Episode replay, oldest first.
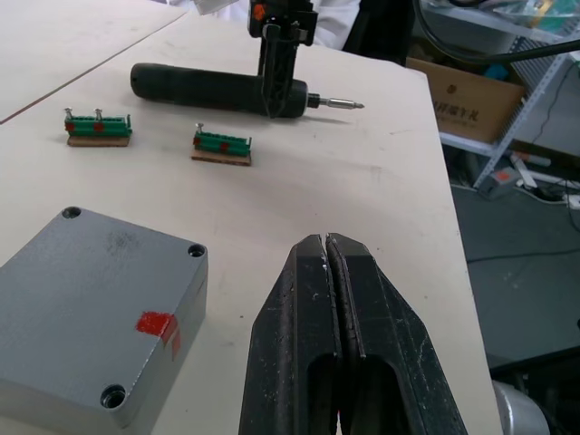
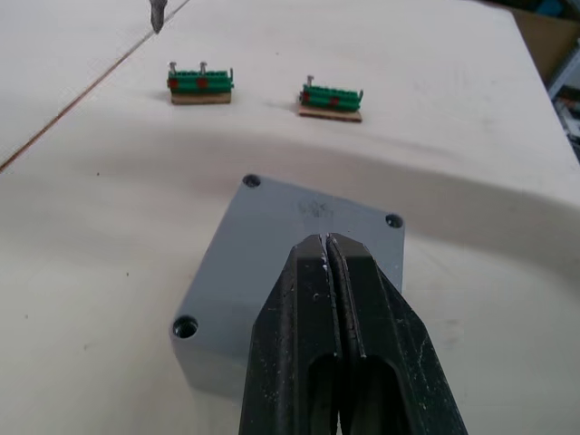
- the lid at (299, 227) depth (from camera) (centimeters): 13.9
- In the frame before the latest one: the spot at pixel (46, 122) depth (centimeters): 29.4
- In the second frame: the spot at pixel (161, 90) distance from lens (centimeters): 26.9
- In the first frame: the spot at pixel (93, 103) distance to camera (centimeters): 32.7
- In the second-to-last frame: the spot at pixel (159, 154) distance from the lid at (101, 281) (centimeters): 17.0
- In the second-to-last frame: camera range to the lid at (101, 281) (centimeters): 14.3
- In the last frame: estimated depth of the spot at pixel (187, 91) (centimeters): 26.3
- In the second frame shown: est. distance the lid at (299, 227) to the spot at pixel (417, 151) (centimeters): 16.4
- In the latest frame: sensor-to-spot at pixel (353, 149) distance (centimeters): 25.7
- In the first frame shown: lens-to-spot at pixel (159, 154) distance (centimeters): 29.1
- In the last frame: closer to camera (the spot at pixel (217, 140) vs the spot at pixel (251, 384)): spot at pixel (251, 384)
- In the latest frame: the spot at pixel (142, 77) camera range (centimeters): 27.6
